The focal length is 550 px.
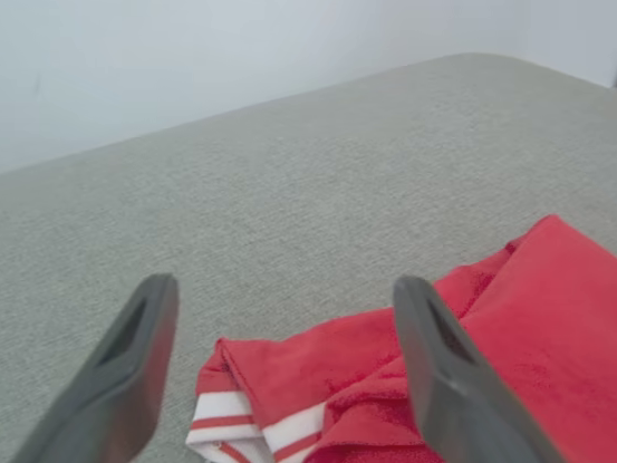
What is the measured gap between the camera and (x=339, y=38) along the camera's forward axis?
72.4cm

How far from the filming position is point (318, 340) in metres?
0.216

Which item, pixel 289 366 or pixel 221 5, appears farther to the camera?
pixel 221 5

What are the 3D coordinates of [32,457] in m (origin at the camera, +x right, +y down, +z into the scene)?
(-0.034, 0.028, 0.064)

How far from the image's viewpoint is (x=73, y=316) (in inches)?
9.49

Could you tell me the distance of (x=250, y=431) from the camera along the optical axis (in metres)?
0.190

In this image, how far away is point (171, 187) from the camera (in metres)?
0.342

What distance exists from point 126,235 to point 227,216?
58mm

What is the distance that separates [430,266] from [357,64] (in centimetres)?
54.0

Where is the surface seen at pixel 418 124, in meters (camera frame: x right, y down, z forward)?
(0.087, -0.086, 0.444)

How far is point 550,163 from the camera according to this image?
40.0 centimetres

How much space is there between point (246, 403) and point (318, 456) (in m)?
0.038

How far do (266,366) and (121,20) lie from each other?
0.448 metres

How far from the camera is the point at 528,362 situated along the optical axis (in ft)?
0.626

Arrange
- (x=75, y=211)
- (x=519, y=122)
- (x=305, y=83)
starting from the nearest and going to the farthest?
(x=75, y=211), (x=519, y=122), (x=305, y=83)

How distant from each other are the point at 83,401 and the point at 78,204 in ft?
0.904

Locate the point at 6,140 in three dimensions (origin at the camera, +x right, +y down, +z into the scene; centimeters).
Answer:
(-29.3, -8.9, 50.2)

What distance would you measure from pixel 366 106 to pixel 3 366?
35.3 centimetres

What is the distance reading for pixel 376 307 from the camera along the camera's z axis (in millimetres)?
262

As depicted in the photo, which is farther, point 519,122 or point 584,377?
point 519,122

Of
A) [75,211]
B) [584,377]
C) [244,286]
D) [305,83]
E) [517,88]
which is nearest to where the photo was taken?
[584,377]

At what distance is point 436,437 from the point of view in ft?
0.277

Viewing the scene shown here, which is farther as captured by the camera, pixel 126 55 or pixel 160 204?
pixel 126 55
